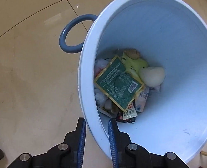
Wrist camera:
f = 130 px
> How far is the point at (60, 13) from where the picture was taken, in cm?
I'd estimate 30.9 centimeters.
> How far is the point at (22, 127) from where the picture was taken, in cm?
I'd estimate 27.2 centimeters.
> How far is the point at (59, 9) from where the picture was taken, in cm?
I'd estimate 30.9 centimeters.
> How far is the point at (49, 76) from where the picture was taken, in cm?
I'd estimate 29.4 centimeters.
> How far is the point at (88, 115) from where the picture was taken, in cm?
I'd estimate 10.6 centimeters.
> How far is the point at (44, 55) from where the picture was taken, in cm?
I'd estimate 29.4 centimeters.
